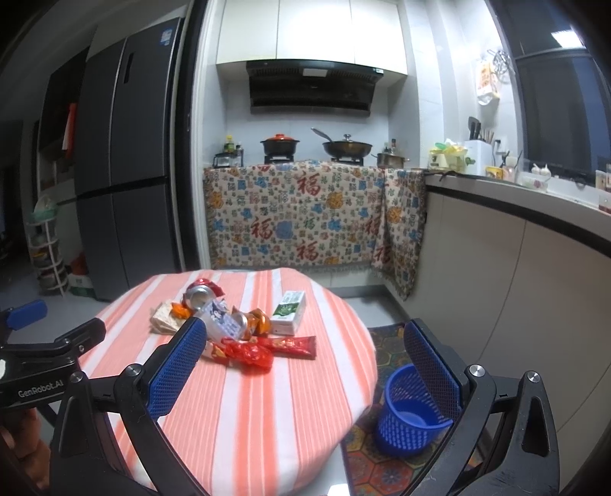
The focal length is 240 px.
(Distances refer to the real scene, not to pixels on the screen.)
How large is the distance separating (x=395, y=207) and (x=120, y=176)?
1559mm

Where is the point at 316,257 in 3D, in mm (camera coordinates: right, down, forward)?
(73, 30, 1314)

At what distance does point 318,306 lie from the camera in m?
0.571

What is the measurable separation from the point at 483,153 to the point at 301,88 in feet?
4.206

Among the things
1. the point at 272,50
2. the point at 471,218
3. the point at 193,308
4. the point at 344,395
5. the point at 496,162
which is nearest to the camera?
the point at 344,395

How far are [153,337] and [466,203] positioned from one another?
0.986 m

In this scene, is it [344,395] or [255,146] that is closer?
[344,395]

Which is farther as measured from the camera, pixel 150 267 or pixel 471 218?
pixel 150 267

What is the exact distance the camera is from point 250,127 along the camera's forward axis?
5.243ft

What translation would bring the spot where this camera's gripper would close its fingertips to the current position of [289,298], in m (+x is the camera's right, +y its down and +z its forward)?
(-0.032, 0.071, 0.403)

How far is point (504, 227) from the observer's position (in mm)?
486

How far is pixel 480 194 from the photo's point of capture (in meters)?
0.561

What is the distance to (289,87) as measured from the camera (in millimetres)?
1396

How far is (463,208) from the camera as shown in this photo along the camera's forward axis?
2.222 feet

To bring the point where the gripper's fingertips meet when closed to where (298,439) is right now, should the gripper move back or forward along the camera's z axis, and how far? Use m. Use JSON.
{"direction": "forward", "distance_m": 0.114}

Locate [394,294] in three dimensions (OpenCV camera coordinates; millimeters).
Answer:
(523, 243, 1260)

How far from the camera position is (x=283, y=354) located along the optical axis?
41.3 cm

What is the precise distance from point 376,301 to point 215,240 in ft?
3.412

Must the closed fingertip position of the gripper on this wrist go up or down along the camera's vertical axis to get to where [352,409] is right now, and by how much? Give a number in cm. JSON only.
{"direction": "down", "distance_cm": 19.9}

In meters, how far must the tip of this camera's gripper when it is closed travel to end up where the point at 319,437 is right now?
0.247

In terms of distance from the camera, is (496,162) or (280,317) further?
(496,162)

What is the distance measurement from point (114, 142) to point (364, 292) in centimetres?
184.1

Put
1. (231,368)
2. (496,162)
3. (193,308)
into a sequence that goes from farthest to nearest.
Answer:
(496,162) > (193,308) > (231,368)

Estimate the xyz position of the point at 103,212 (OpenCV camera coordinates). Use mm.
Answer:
(-1270, -253, 1084)

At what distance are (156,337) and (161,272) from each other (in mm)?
992

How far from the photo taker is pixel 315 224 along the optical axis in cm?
124.5

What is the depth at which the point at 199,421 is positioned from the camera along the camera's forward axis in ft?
0.833
